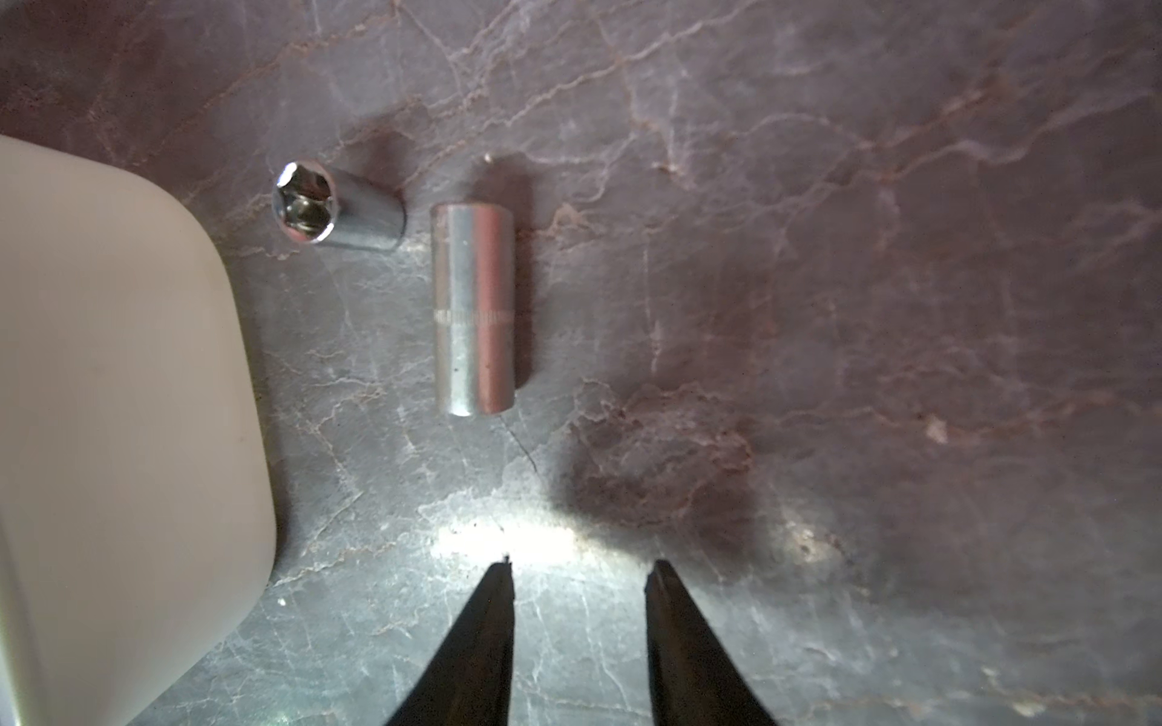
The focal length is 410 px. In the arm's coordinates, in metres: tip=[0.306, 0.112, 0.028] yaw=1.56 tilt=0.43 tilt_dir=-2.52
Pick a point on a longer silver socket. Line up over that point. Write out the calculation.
Longer silver socket: at (474, 307)
Where the gripper would land: (594, 543)
Error right in the image ≈ -0.025 m
Error up in the image ≈ 0.061 m
Image right, in the arm's axes = (cos(yaw), sin(yaw)) = (cos(1.56), sin(1.56)) = (0.011, 1.000)
Image up, in the arm's axes = (-sin(yaw), cos(yaw)) = (-1.000, 0.011)
Move = error right × image right + error up × image up = -0.025 × (0.011, 1.000) + 0.061 × (-1.000, 0.011) = (-0.061, -0.024) m
Target = tip + move = (0.306, 0.112) + (-0.061, -0.024) = (0.245, 0.088) m
Distance to move = √((-0.061)² + (-0.024)²) = 0.066 m
Lined up already (within 0.02 m)? 0.066 ≥ 0.02, so no
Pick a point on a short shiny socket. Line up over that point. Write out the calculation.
Short shiny socket: at (339, 207)
Where the gripper would land: (594, 543)
Error right in the image ≈ -0.054 m
Error up in the image ≈ 0.081 m
Image right, in the arm's axes = (cos(yaw), sin(yaw)) = (cos(1.56), sin(1.56)) = (0.011, 1.000)
Image up, in the arm's axes = (-sin(yaw), cos(yaw)) = (-1.000, 0.011)
Move = error right × image right + error up × image up = -0.054 × (0.011, 1.000) + 0.081 × (-1.000, 0.011) = (-0.082, -0.053) m
Target = tip + move = (0.306, 0.112) + (-0.082, -0.053) = (0.224, 0.059) m
Distance to move = √((-0.082)² + (-0.053)²) = 0.098 m
Lined up already (within 0.02 m)? 0.098 ≥ 0.02, so no
